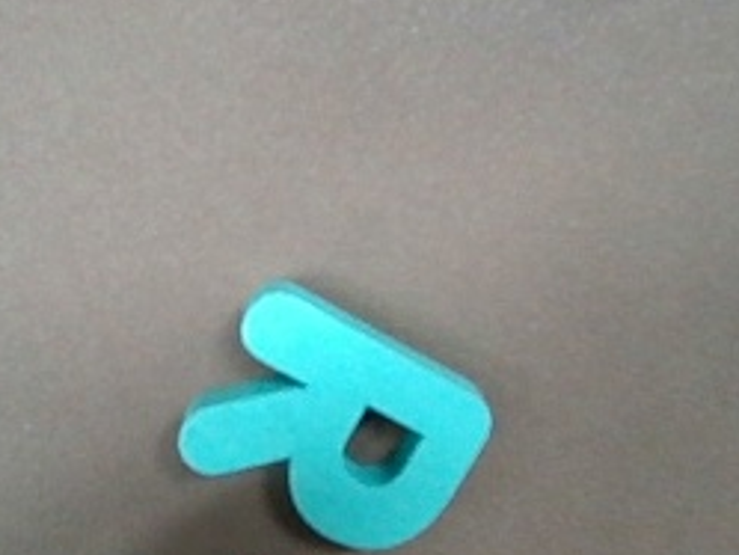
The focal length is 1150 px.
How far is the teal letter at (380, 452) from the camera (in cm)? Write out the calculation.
Physical span ~ 2.9 cm
Opposite edges: (253, 382), (456, 494)
Span in the image = sqrt((456 - 253)**2 + (494 - 382)**2) = 232 px
Distance = focal length * physical span / span in the image = 1150 * 2.9 / 232 = 14.4 cm
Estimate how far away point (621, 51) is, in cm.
14.3
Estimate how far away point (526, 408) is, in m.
0.151
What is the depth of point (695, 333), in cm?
15.0
